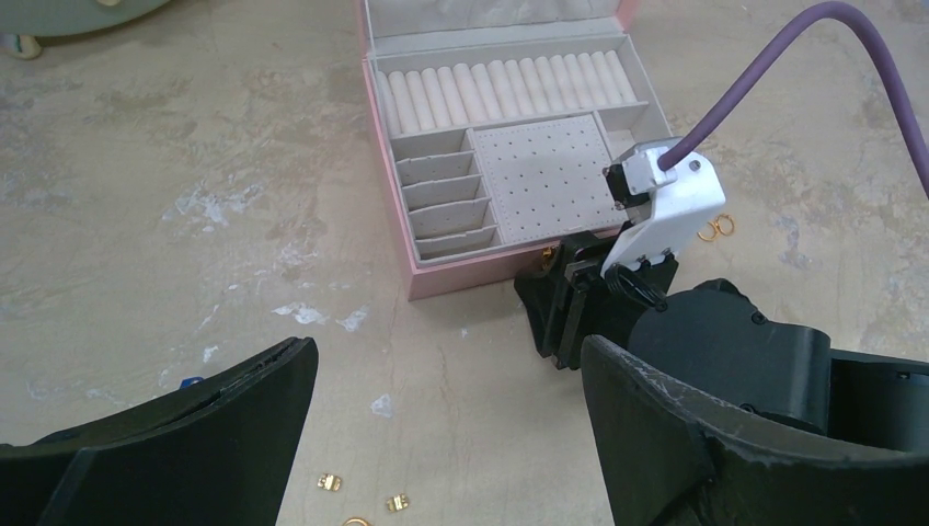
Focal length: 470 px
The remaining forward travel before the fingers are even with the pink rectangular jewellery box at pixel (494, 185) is 19.3 centimetres.
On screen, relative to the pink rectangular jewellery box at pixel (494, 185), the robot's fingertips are lower.
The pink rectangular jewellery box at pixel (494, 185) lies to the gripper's right.
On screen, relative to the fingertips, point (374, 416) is lower.
